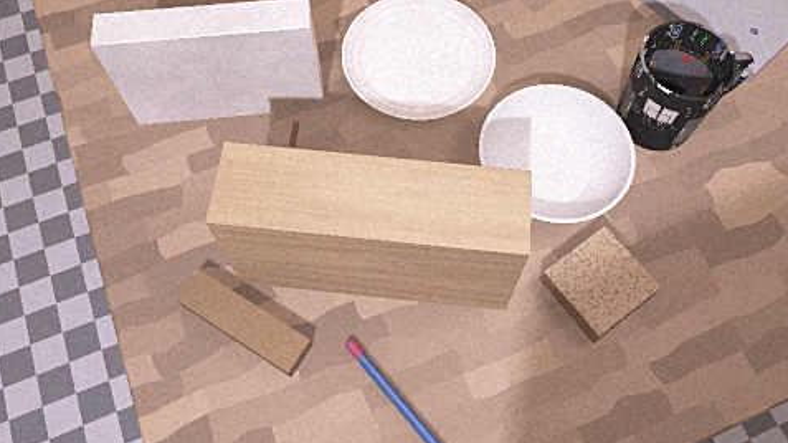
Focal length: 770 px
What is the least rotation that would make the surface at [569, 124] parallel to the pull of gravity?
Roughly 48 deg
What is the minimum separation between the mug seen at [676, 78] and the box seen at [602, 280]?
Roughly 8.8cm
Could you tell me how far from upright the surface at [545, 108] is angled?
Roughly 38 deg
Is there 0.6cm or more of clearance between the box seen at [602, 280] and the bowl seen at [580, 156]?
Yes
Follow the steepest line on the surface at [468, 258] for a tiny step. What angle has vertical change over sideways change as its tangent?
Roughly 90 deg
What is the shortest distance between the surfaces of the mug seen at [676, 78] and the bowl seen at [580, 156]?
Roughly 1.2cm
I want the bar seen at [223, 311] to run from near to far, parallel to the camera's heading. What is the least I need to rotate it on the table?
Roughly 57 deg
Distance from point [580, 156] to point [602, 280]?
Roughly 11.2cm
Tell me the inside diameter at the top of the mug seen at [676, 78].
Roughly 6.7cm
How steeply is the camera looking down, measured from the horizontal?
Roughly 68 deg
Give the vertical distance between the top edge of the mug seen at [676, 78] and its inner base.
Roughly 8.5cm
